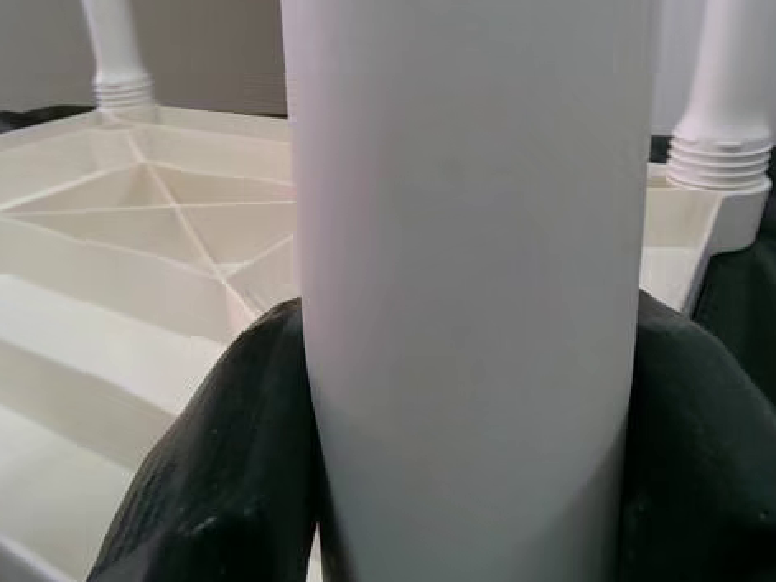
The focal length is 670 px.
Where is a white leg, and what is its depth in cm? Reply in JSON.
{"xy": [470, 0], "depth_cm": 5.6}
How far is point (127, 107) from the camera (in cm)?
50.2
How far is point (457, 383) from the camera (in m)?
0.06
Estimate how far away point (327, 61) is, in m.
0.06
